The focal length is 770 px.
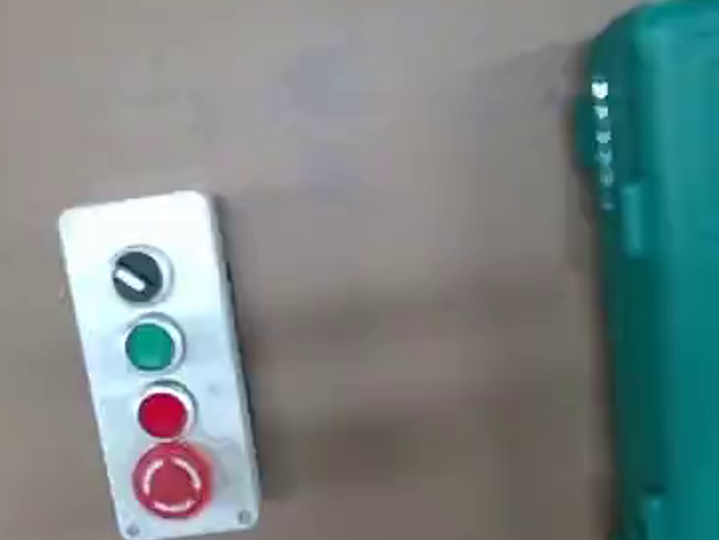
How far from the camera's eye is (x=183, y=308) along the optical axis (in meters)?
0.358

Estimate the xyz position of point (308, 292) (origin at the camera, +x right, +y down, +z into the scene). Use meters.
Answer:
(-0.029, 0.013, 0.430)

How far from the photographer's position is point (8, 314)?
418 mm

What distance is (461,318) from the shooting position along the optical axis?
0.438 metres

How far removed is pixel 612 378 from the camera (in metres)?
0.447

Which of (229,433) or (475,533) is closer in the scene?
(229,433)

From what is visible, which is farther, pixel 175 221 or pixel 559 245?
pixel 559 245

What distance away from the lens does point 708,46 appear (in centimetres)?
36.3

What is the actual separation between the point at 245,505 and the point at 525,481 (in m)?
0.173

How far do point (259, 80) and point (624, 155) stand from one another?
18.7cm

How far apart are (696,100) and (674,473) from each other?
0.575 ft

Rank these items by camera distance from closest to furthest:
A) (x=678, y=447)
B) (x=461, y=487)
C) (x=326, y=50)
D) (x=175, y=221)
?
(x=175, y=221)
(x=678, y=447)
(x=326, y=50)
(x=461, y=487)

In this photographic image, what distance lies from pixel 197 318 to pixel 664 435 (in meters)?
0.235

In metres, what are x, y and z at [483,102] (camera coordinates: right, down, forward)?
(0.064, -0.088, 0.427)

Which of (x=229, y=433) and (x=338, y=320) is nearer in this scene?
(x=229, y=433)

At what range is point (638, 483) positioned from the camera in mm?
419

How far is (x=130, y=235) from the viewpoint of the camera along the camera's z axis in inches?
13.91

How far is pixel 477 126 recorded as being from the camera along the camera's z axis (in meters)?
0.428

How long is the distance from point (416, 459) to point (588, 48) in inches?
9.48

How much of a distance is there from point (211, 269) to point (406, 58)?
15.7cm

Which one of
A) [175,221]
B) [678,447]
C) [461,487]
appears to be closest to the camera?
[175,221]

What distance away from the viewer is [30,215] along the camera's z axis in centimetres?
41.3

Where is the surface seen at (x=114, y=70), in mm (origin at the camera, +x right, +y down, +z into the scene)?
(-131, -106, 409)
